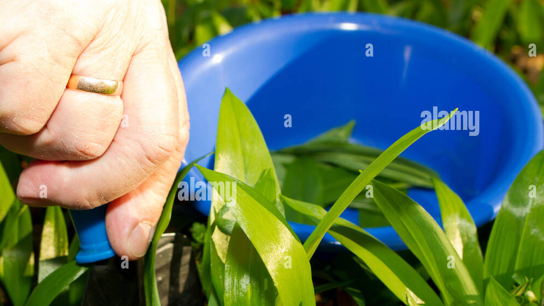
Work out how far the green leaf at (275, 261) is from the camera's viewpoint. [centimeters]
~30.9 cm

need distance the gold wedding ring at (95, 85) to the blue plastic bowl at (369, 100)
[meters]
~0.291 m

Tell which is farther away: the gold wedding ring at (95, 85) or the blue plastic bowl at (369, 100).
the blue plastic bowl

